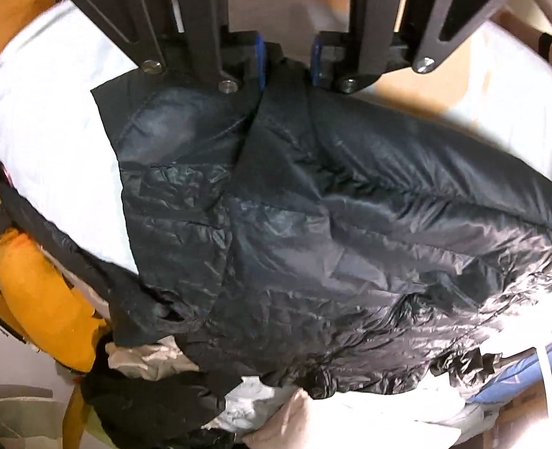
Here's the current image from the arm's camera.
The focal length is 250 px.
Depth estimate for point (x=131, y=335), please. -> Approximately 29.5 centimetres
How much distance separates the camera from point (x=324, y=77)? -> Approximately 7.7 centimetres
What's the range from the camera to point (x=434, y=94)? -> Approximately 10.8 centimetres
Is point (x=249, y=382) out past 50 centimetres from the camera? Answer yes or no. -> Yes
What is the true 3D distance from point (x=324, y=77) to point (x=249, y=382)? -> Approximately 78.7 centimetres
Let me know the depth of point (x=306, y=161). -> Approximately 11.6 centimetres
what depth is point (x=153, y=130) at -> Approximately 13.0 centimetres
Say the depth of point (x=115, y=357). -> Approximately 59.3 centimetres
